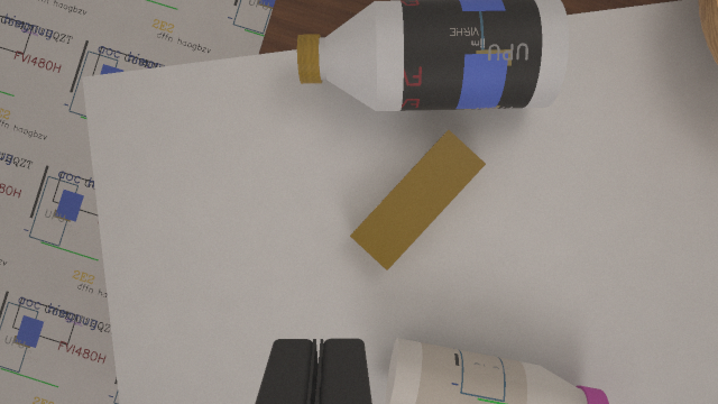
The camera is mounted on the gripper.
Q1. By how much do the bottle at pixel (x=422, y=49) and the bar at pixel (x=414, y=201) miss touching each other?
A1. Roughly 13 mm

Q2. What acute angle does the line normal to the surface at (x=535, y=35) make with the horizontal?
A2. Roughly 89°

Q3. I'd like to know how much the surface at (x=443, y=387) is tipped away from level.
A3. Roughly 11°

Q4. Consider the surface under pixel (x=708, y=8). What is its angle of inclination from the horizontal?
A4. Roughly 82°

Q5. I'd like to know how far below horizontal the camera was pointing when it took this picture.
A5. Roughly 89°

